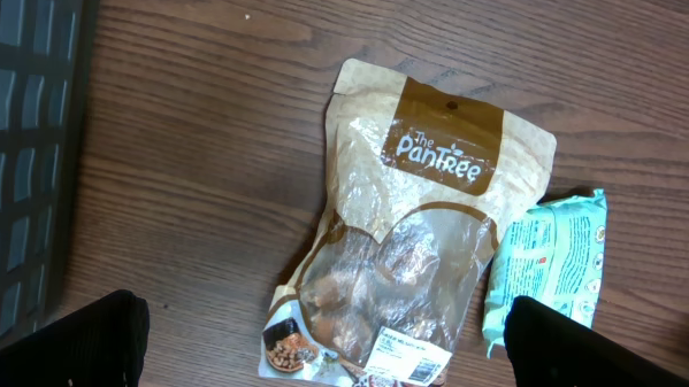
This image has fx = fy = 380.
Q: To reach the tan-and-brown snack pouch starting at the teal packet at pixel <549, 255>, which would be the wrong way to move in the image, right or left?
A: right
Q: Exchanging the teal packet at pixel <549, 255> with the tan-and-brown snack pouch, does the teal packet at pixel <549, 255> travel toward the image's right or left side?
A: left
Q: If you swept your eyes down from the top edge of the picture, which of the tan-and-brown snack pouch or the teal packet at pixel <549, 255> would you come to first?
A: the tan-and-brown snack pouch
